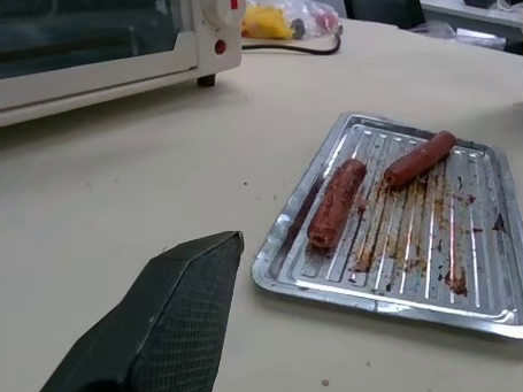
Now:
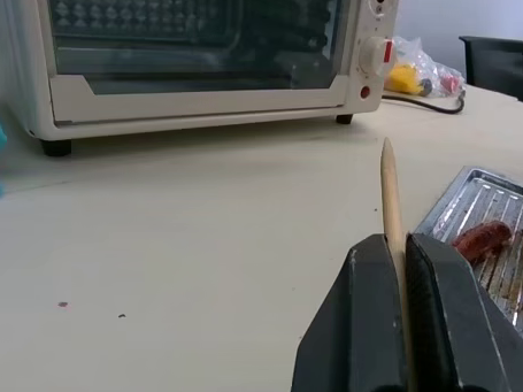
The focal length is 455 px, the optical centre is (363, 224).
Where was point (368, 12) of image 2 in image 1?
out of view
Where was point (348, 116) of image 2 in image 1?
[211, 77]
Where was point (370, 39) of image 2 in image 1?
out of view
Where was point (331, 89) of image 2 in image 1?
[177, 50]
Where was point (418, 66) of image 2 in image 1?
[285, 6]
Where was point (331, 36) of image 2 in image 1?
out of view
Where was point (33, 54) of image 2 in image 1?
out of view
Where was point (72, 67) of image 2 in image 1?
out of view
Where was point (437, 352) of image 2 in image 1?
on the gripper
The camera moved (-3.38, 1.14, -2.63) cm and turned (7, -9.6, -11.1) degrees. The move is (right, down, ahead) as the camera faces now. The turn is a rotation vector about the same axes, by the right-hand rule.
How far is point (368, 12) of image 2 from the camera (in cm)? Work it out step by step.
Match in image 1: out of view, so can't triangulate
Estimated depth ≈ 43.5 cm
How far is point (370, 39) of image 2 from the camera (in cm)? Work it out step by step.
Match in image 1: out of view, so can't triangulate
Estimated depth ≈ 45.8 cm
